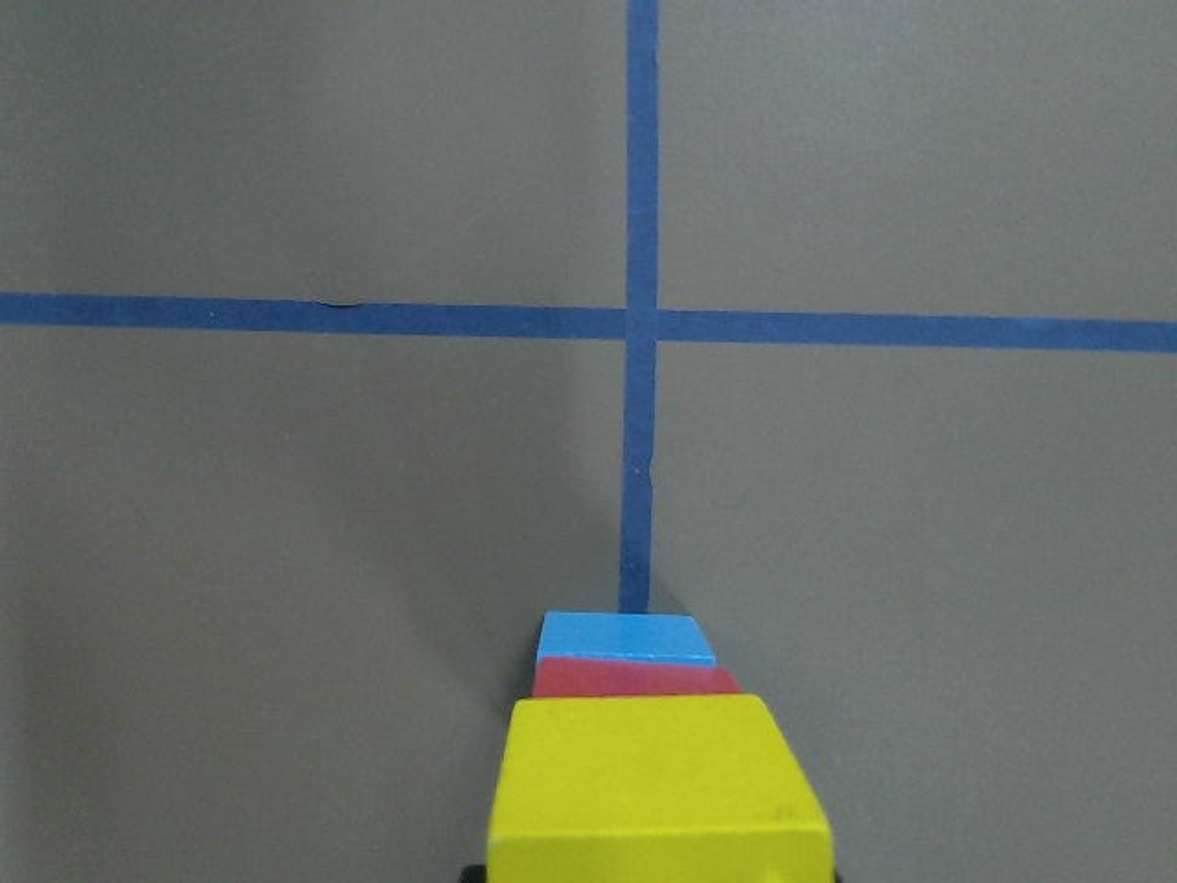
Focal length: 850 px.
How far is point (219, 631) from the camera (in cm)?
27.4
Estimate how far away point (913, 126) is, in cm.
27.0
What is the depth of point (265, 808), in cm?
27.6
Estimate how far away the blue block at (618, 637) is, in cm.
24.4
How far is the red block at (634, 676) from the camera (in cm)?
21.7
